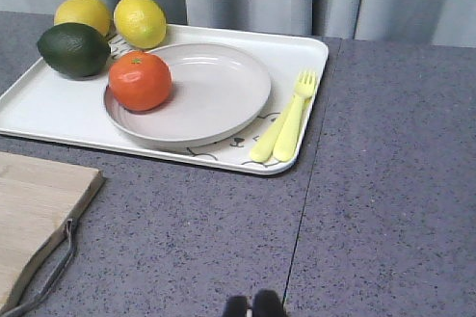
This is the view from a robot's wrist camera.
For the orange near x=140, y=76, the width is 6.8 centimeters.
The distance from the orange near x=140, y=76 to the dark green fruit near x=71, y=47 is 11.8 centimeters.
